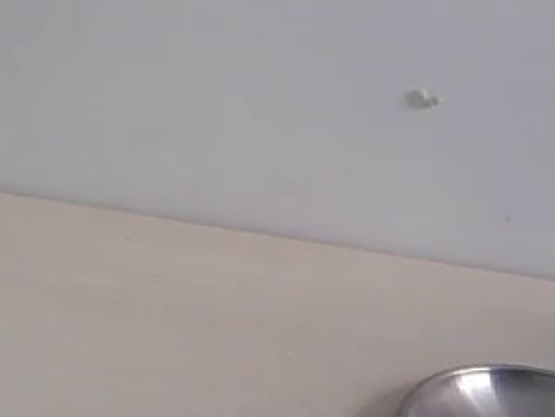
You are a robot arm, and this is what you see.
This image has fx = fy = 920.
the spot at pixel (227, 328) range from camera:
56.7 centimeters
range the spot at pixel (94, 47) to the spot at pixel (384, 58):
20.1 centimeters
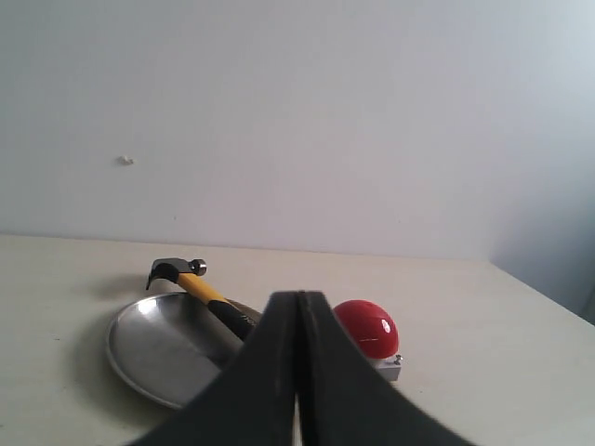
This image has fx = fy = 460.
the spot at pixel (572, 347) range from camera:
79.8 centimeters
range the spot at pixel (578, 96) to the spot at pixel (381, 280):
60.1 centimeters
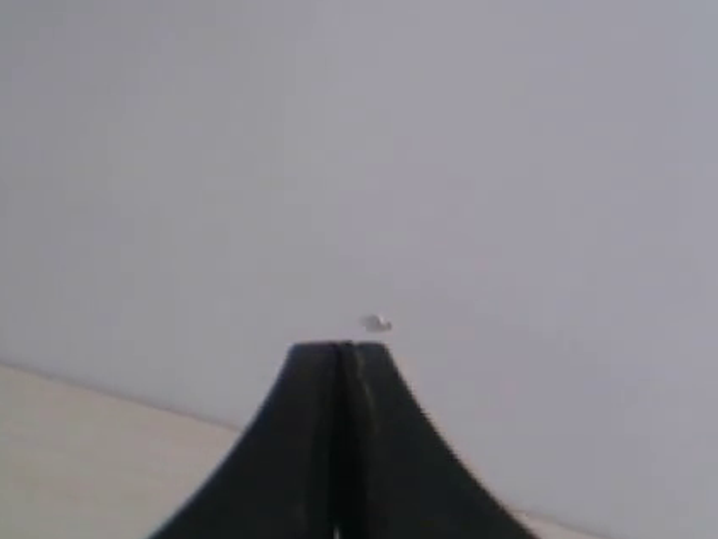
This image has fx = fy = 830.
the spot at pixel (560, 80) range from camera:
65.1 centimeters
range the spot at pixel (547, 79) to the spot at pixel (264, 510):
61.7 centimeters
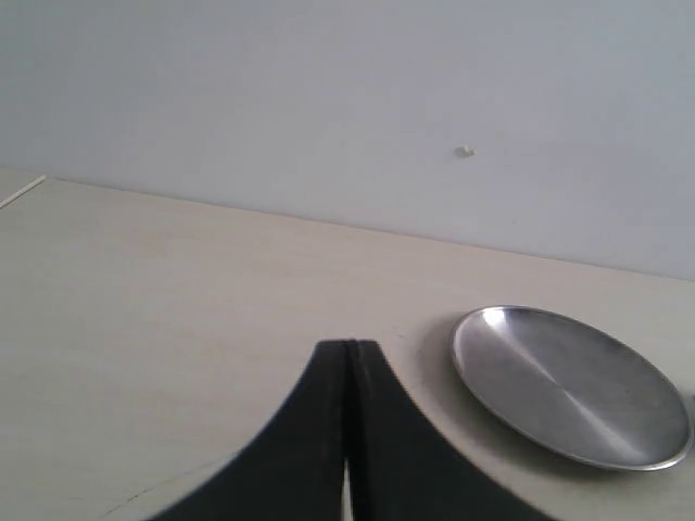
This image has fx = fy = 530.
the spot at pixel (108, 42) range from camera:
60.3 centimeters
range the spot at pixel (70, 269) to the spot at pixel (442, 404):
36.3 centimeters
